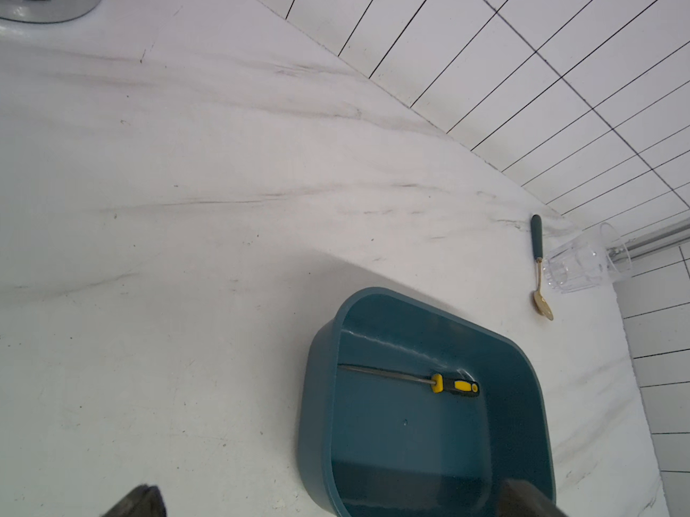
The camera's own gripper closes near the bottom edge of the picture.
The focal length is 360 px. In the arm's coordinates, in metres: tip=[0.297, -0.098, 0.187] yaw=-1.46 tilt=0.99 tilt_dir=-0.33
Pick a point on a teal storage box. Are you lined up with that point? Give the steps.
Teal storage box: at (407, 456)
Going straight down, the gripper lands at: (172, 471)
Gap right in the image ≈ 0.201 m
Gap up in the image ≈ 0.007 m
Image right, in the arm's axes = (cos(yaw), sin(yaw)) = (cos(-1.46), sin(-1.46)) = (0.111, -0.994)
Image up, in the arm's axes = (-sin(yaw), cos(yaw)) = (0.994, 0.111)
Move = gap right · image right + gap up · image up = 0.201 · (0.111, -0.994) + 0.007 · (0.994, 0.111) = (0.029, -0.199) m
Target = tip + move = (0.297, -0.098) + (0.029, -0.199) = (0.326, -0.297) m
Distance to move = √(0.029² + (-0.199)²) = 0.201 m
Lined up (within 0.02 m)? 0.201 ≥ 0.02, so no
